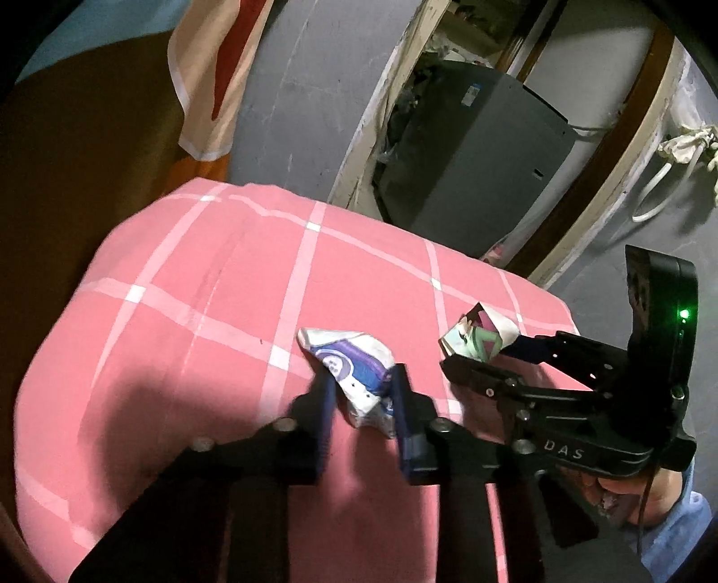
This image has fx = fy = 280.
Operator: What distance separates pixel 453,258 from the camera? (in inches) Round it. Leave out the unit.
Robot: 10
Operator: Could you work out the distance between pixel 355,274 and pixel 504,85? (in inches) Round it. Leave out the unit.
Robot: 36
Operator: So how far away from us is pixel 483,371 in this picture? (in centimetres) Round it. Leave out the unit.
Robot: 14
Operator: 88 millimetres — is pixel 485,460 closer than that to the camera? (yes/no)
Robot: Yes
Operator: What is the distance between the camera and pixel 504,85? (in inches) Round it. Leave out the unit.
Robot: 23
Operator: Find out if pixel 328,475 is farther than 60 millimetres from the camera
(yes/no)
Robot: Yes
